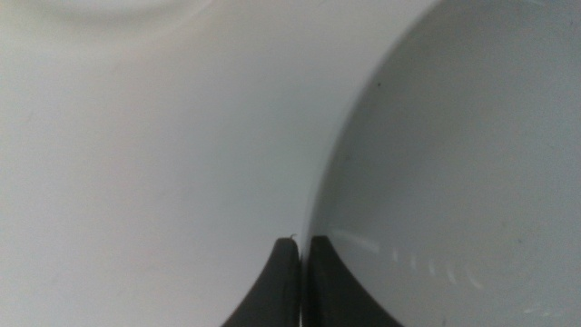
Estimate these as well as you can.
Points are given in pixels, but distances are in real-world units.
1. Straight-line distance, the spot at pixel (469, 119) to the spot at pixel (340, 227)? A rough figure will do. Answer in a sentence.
The 3D distance between the spot at pixel (469, 119) and the spot at pixel (340, 227) comes to 57 millimeters.
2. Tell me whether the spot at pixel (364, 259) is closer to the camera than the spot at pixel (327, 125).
yes
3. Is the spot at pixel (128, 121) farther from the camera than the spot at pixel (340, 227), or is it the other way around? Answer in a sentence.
For the spot at pixel (128, 121) versus the spot at pixel (340, 227), the deeper object is the spot at pixel (128, 121).
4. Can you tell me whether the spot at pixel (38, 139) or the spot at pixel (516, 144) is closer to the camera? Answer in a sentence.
Of the two, the spot at pixel (38, 139) and the spot at pixel (516, 144), the one nearest the camera is the spot at pixel (516, 144).
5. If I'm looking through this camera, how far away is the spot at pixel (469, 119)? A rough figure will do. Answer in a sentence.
By my estimate, the spot at pixel (469, 119) is 141 millimeters from the camera.
